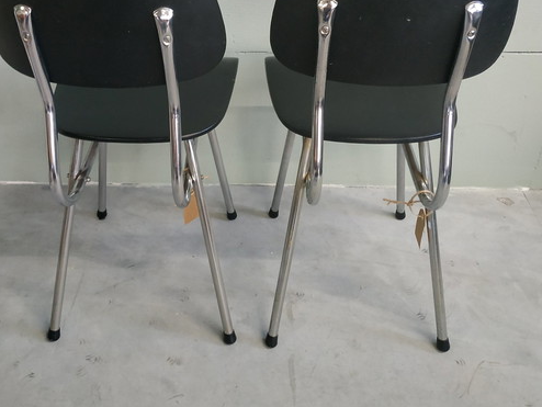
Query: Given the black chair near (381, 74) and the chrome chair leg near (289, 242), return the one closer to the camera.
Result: the black chair
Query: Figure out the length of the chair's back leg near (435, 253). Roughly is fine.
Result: 0.4 metres
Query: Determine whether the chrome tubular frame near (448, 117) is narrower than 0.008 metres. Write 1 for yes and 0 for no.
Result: 0
